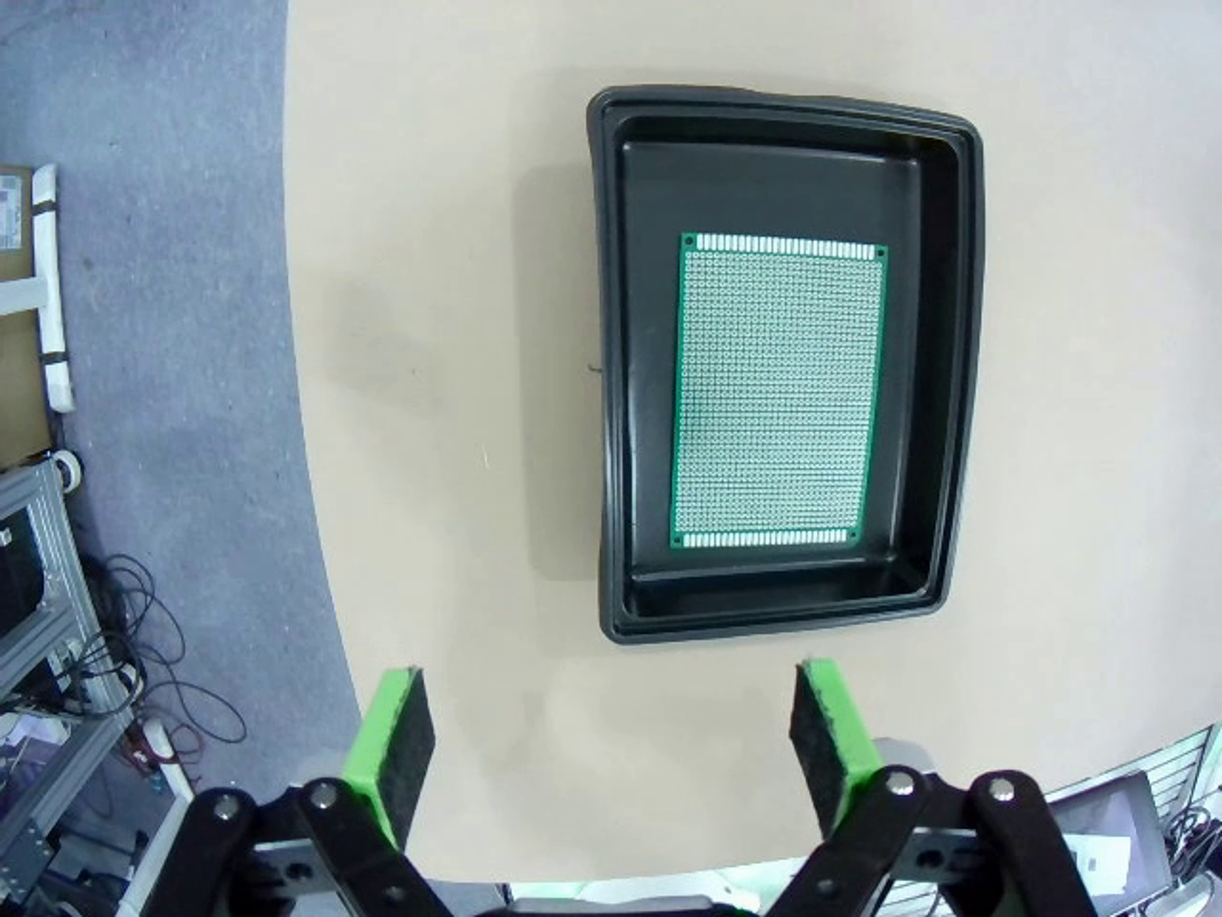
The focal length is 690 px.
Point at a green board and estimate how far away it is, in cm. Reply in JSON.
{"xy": [778, 314], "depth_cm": 24.3}
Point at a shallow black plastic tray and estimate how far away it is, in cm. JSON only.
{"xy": [711, 161], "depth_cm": 22.3}
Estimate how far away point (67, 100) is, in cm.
86.0
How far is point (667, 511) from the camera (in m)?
0.263
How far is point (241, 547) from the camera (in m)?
1.159
